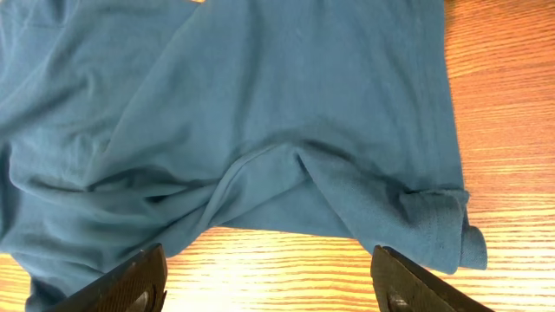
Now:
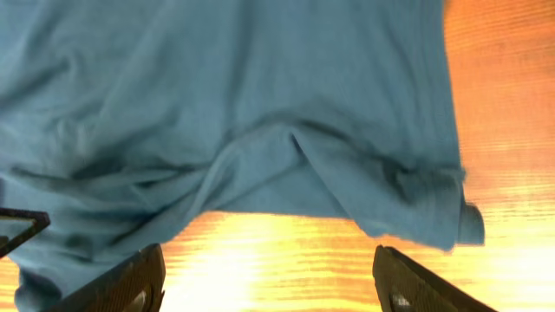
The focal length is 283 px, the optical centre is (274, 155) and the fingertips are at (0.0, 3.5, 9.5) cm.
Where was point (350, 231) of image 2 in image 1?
[354, 251]
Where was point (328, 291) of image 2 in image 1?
[331, 309]
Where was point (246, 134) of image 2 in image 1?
[253, 153]
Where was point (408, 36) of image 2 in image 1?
[410, 62]
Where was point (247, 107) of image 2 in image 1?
[255, 127]
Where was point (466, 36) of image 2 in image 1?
[467, 63]
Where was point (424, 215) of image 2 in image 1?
[426, 236]
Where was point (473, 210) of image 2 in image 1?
[475, 231]
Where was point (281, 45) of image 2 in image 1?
[288, 69]
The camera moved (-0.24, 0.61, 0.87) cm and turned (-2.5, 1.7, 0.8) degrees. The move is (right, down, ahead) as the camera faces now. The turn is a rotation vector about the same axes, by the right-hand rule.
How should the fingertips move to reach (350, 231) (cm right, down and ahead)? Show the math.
Match in image 1: (354, 251)
Lens distortion: small
Without the rotation = (354, 251) rotated by (2.5, -1.7, -0.8) degrees = (345, 236)
Parallax in x = 345 - 350 = -5 px, too small to triangulate
Depth ≈ 27.7 cm
Right of the camera ≈ 7.5 cm
Down from the camera ≈ 7.6 cm
Offset = (right, down, depth) - fingertips = (7.5, 7.6, 27.7) - (0.0, 3.5, 9.5) = (7.5, 4.1, 18.2) cm
Between the fingers? no
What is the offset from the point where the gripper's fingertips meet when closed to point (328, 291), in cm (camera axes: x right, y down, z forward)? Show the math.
Match in image 1: (331, 309)
Lens distortion: small
Without the rotation = (331, 309) rotated by (2.5, -1.7, -0.8) degrees = (323, 292)
Parallax in x = 323 - 328 = -5 px, too small to triangulate
Depth ≈ 28.9 cm
Right of the camera ≈ 5.5 cm
Down from the camera ≈ 14.1 cm
Offset = (right, down, depth) - fingertips = (5.5, 14.1, 28.9) - (0.0, 3.5, 9.5) = (5.5, 10.6, 19.4) cm
Between the fingers? no
